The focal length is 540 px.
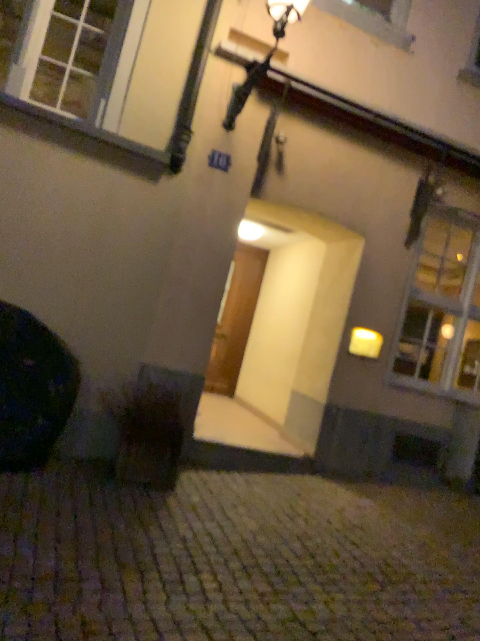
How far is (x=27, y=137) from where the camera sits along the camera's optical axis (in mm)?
4578

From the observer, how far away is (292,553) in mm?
3512

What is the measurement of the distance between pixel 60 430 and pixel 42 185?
82.6 inches

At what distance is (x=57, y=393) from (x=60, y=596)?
1966 mm

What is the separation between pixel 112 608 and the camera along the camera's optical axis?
254 centimetres

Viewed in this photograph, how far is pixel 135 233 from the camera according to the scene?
493 cm

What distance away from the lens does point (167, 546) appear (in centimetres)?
334

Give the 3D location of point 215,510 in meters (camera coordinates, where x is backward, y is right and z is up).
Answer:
(-3.99, -0.18, -1.46)

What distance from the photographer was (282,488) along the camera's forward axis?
4695 millimetres

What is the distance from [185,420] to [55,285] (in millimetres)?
1640

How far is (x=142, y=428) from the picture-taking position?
4.52 m

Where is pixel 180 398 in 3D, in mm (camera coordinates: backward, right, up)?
(-4570, -503, -718)

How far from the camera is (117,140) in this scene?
15.9 ft

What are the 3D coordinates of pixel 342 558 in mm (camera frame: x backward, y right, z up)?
(-3576, 687, -1626)

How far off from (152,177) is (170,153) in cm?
28

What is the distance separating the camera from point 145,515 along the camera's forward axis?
12.2 feet

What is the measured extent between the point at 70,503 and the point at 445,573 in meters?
2.63
